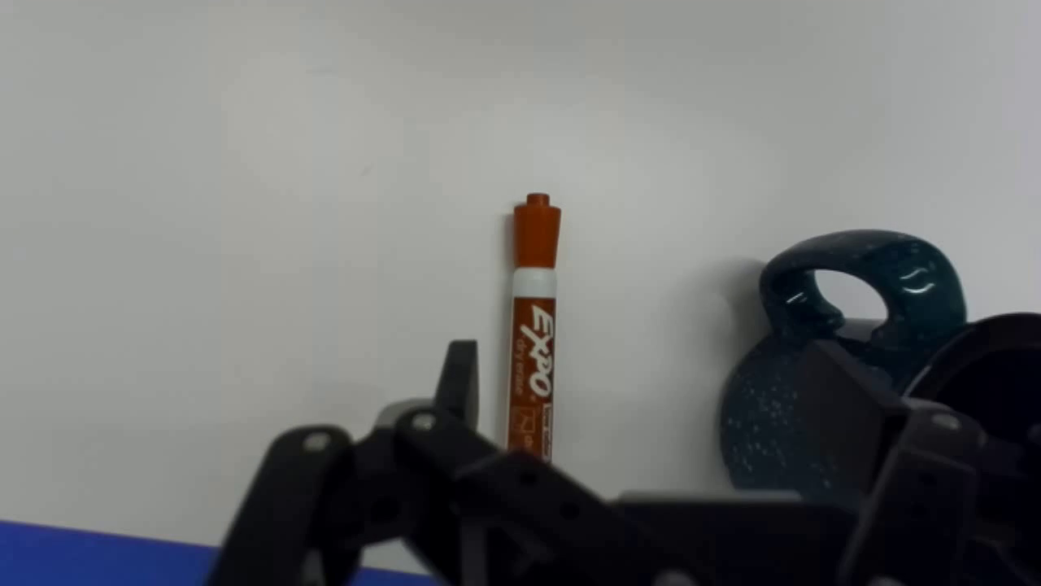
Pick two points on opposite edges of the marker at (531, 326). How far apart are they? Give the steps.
True span: about 1.7 cm
Opposite edges: (512, 326), (555, 328)
Span in pixels = sqrt((555 - 512)^2 + (328 - 326)^2) = 43 px
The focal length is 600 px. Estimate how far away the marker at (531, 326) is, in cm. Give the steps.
Depth = focal length * true span / span in pixels = 600 * 1.7 / 43 = 23.7 cm
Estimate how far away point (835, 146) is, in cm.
27.0
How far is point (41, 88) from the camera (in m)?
0.204
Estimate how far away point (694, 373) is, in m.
0.255
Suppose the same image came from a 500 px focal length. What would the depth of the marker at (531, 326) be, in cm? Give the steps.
Depth = focal length * true span / span in pixels = 500 * 1.7 / 43 = 19.8 cm
